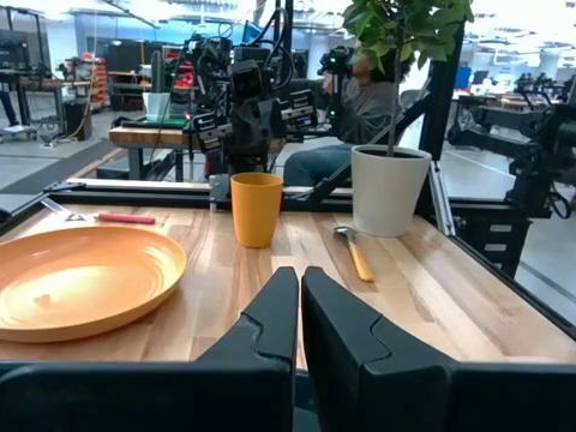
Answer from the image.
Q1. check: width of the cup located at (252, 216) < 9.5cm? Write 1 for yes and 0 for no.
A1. 1

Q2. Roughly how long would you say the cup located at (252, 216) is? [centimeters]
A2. About 11.8cm.

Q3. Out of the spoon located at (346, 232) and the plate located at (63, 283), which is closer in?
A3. The plate.

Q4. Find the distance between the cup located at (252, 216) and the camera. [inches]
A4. About 22.9in.

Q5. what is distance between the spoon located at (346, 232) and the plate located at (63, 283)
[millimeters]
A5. About 430mm.

